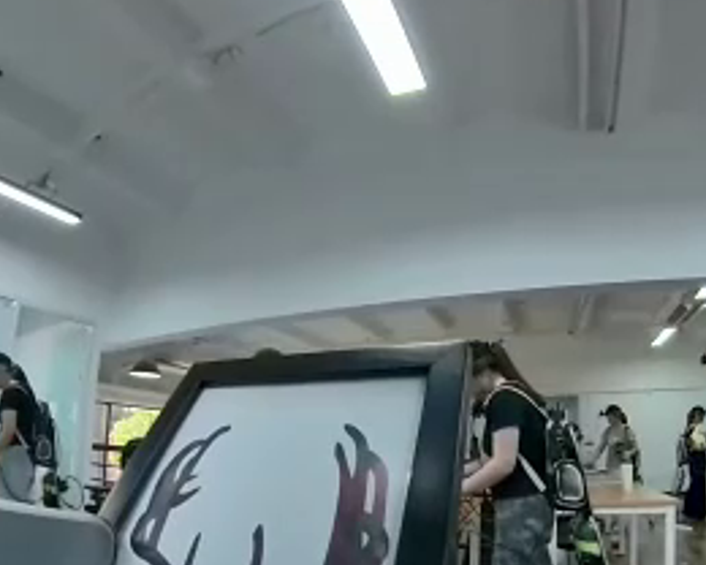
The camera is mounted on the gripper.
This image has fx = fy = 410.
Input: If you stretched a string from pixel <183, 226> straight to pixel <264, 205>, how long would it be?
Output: 108 cm.
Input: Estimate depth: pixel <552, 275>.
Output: 250 cm.
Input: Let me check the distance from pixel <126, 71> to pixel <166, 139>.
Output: 77 cm.
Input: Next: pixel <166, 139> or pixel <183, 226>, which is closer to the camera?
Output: Pixel <166, 139>.
